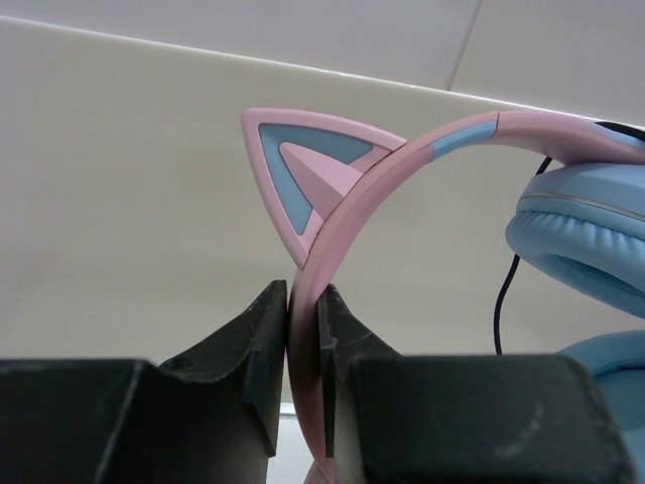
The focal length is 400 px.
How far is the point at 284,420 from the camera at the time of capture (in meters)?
0.656

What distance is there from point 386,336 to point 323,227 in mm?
496

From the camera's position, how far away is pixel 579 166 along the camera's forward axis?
0.145 meters

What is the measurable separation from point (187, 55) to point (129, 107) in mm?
79

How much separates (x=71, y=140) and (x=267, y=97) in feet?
0.672

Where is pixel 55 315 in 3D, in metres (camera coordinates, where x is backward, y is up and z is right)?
(-0.542, -0.094, -0.374)

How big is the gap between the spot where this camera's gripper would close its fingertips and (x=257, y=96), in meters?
0.276

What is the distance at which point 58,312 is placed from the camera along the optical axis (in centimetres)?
53.8

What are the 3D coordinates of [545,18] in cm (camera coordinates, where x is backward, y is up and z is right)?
(-34.6, 20.3, 19.6)

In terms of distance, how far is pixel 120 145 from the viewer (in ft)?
1.299

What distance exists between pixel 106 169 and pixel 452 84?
36.2cm

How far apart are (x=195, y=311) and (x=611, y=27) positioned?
560mm

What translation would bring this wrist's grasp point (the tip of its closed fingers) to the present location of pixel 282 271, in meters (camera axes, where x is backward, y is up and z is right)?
(-0.358, -0.015, -0.049)

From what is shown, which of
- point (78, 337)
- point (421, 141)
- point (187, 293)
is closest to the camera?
point (421, 141)

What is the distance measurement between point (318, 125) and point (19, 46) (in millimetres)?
363

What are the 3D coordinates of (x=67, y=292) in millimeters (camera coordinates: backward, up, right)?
(-515, -60, -341)

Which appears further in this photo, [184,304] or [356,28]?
[184,304]

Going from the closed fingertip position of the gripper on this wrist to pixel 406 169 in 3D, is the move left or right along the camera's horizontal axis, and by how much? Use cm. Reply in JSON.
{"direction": "right", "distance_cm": 3.3}

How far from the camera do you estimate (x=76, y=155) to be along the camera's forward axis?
0.400 metres

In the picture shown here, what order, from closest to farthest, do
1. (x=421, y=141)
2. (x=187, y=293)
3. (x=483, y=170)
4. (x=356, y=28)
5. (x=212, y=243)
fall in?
1. (x=421, y=141)
2. (x=356, y=28)
3. (x=483, y=170)
4. (x=212, y=243)
5. (x=187, y=293)

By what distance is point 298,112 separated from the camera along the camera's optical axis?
134 mm

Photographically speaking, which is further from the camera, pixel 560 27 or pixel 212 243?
pixel 212 243

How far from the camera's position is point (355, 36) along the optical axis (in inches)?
13.64

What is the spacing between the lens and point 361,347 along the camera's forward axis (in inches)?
3.32

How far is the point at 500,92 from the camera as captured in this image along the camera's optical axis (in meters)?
0.383

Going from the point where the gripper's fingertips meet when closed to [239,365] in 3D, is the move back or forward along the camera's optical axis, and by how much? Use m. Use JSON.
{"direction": "back", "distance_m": 0.079}

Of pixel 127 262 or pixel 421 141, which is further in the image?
pixel 127 262
